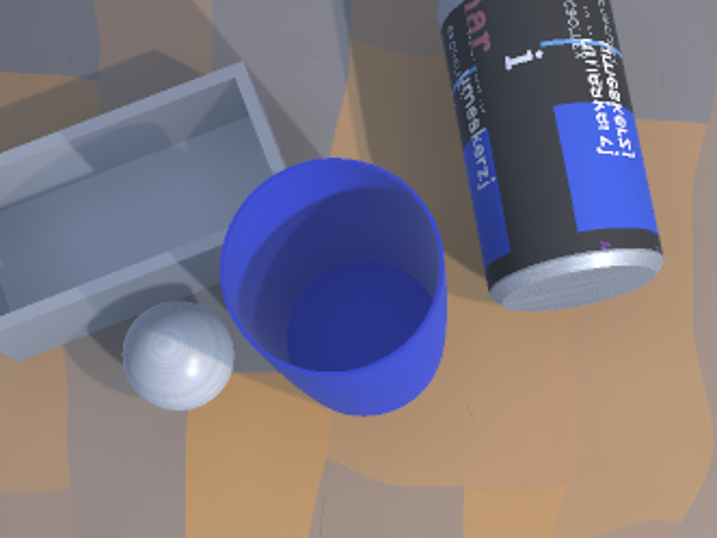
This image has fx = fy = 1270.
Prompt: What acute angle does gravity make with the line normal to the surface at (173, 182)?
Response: about 0°

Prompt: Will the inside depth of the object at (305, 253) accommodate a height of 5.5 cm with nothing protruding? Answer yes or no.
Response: yes

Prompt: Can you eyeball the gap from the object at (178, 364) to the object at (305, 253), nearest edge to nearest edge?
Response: about 1.6 cm

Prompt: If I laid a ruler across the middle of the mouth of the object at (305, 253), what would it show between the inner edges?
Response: about 6.8 cm

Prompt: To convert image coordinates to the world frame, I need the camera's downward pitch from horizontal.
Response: about 74°

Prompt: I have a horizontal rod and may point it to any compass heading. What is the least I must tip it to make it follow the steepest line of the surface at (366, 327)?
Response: about 0°

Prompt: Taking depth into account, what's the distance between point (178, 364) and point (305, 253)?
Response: about 6.3 cm

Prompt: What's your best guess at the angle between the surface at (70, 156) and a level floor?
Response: about 90°

